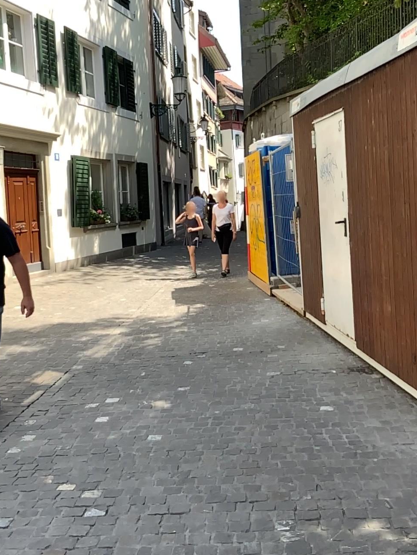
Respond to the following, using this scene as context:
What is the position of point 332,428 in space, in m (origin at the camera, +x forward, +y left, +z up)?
(4.37, -0.78, -0.95)

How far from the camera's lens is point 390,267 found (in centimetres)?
492

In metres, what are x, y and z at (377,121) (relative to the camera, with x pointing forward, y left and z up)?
(4.82, -1.17, 1.08)

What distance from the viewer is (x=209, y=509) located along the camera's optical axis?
3.39m

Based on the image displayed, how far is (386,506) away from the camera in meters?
3.27

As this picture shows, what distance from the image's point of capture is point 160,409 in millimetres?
4996

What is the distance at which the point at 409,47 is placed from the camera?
411cm

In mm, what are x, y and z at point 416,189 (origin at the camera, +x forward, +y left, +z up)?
(4427, -1325, 562)

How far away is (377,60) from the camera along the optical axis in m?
4.40

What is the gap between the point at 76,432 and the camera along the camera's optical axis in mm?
4621

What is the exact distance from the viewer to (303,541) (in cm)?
301

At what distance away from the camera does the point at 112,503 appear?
3.53 meters
